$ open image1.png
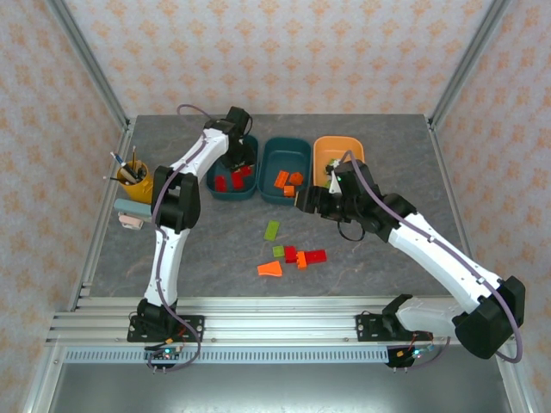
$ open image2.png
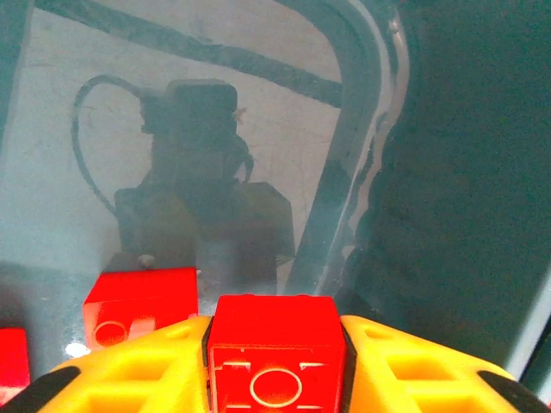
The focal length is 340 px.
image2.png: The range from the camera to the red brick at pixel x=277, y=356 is 7.4 cm.
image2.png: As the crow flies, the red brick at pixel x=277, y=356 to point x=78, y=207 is 7.7 cm.
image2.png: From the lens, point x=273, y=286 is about 12.7 cm away.
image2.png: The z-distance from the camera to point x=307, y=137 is 11.5 cm.
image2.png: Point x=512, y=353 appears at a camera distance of 7.4 cm.
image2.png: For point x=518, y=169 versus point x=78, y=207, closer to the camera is point x=518, y=169.
